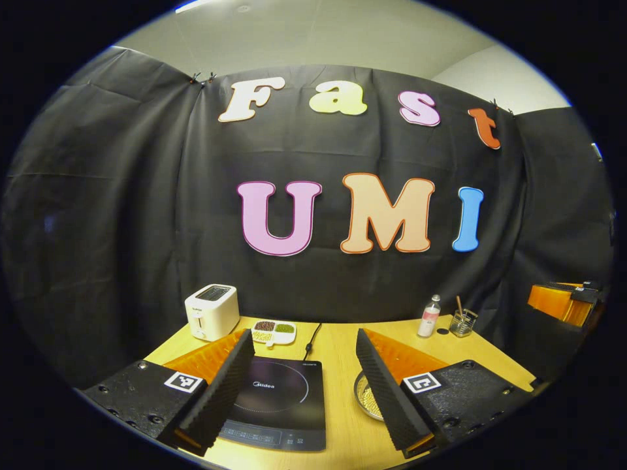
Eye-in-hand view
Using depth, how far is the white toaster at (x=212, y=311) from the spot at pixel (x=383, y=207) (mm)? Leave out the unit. 642
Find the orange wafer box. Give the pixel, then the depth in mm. not visible
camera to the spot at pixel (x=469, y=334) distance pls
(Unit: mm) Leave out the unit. 562
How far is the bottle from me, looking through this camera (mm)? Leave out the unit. 579
